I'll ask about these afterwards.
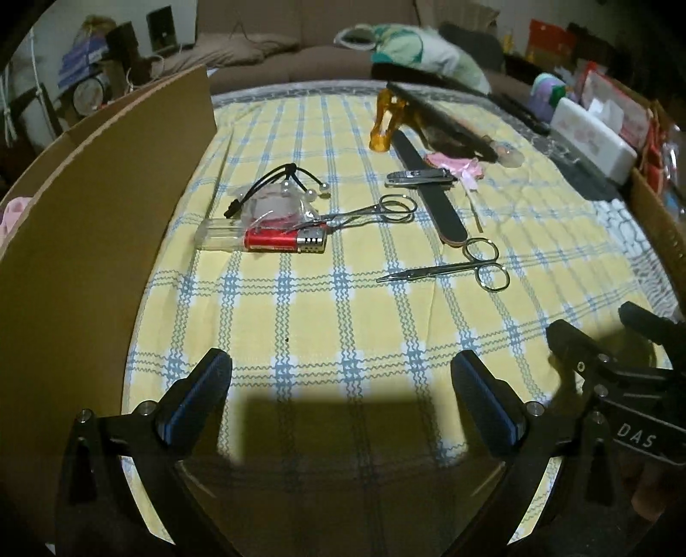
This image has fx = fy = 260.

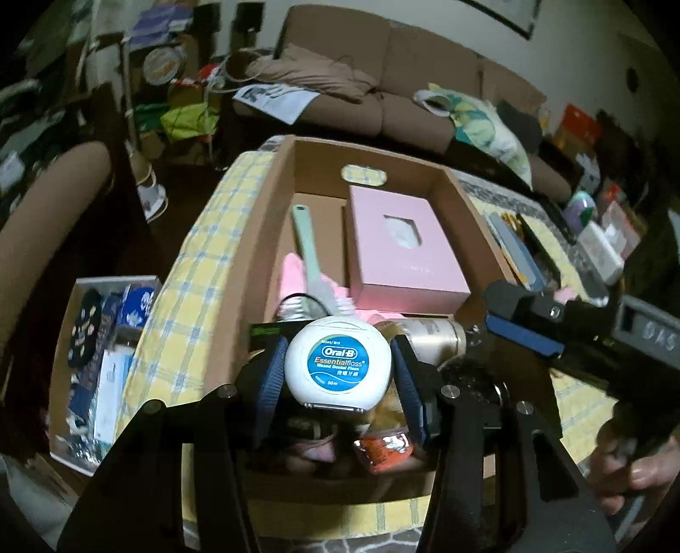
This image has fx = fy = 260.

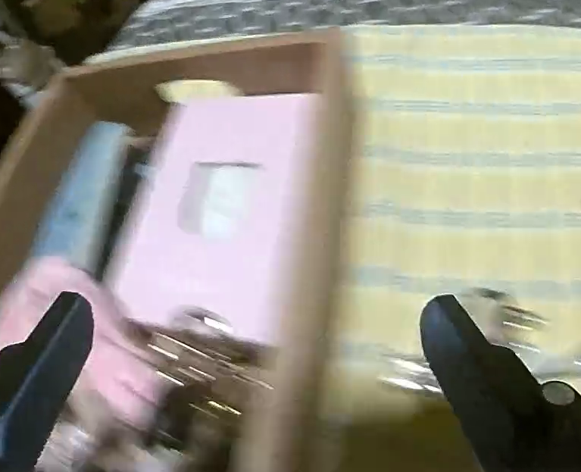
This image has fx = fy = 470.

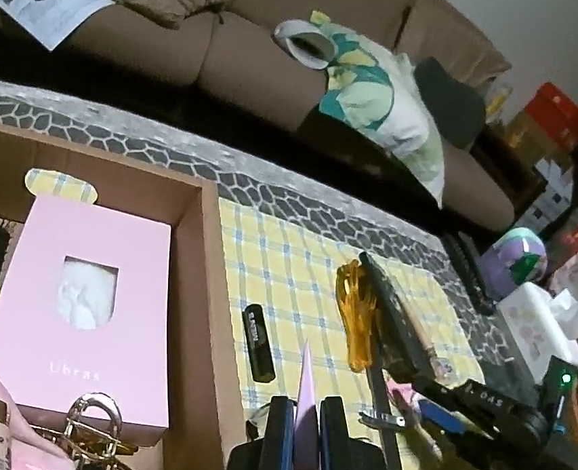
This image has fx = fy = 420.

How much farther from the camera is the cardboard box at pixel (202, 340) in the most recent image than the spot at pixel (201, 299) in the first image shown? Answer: 0.097 metres.
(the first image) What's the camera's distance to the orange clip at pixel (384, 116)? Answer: 0.258 metres.
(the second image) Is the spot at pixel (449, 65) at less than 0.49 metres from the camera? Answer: No.
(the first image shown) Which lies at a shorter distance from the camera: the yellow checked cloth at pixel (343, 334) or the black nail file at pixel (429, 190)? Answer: The yellow checked cloth.
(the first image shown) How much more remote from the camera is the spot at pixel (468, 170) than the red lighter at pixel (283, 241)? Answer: 0.060 metres.
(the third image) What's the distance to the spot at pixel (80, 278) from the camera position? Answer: 0.244 metres.
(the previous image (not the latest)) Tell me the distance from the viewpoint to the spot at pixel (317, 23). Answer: 0.414 metres.
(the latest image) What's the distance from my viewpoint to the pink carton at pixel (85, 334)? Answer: 0.222 metres.
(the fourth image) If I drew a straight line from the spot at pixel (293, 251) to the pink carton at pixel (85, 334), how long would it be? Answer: 0.284 metres.
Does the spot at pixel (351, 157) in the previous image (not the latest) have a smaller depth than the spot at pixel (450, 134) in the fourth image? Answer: Yes.
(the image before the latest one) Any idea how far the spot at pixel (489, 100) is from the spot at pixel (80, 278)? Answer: 0.307 metres.
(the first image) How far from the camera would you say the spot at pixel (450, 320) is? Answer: 0.122 metres.
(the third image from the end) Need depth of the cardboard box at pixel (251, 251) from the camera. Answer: 0.170 metres.
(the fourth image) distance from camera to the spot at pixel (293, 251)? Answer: 0.474 metres.
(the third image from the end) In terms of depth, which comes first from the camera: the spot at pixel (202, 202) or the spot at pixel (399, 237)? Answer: The spot at pixel (399, 237).
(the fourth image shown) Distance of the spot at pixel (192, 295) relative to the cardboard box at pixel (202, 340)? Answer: 0.041 metres.
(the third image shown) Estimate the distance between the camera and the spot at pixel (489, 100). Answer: 0.321 metres.
